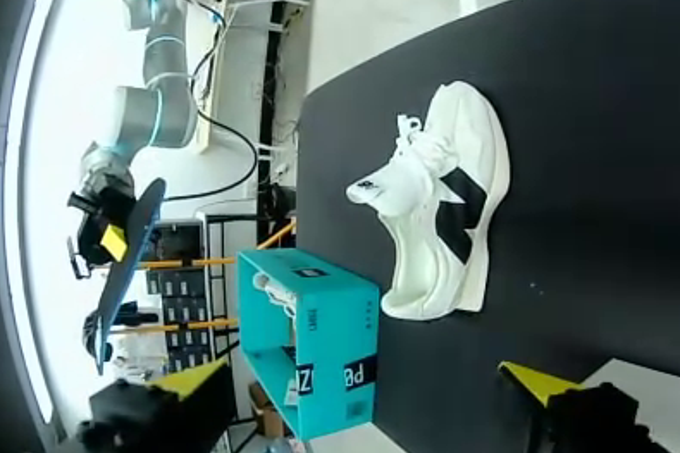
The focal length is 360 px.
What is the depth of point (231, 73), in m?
3.123
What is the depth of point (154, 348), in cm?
288.6
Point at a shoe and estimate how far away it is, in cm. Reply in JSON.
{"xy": [441, 188], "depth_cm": 38.9}
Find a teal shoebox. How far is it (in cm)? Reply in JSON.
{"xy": [314, 360], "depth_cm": 57.0}
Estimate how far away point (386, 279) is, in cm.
61.2
